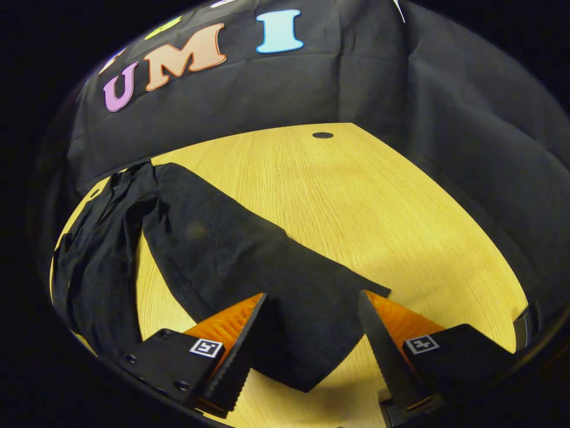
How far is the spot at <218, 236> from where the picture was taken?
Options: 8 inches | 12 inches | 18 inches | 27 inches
8 inches
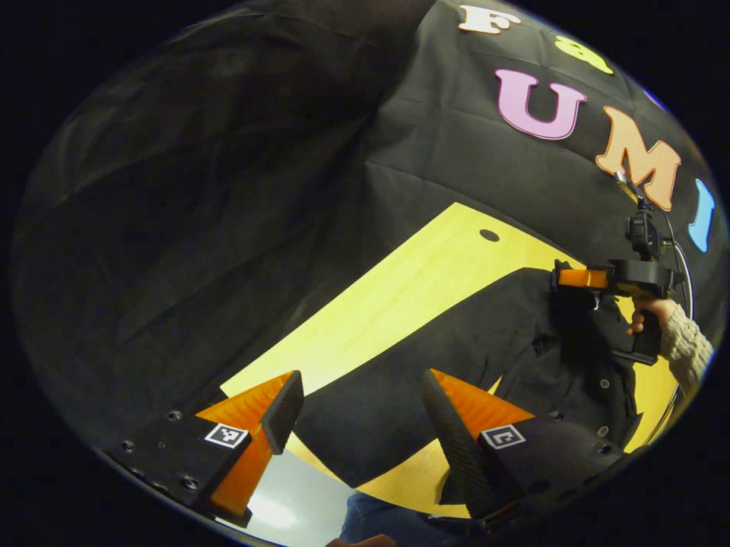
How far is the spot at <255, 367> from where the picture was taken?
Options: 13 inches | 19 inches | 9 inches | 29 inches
9 inches
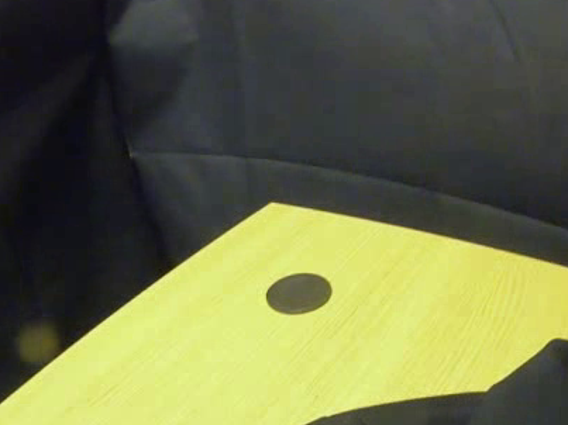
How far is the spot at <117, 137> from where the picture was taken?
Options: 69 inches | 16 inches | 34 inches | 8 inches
34 inches
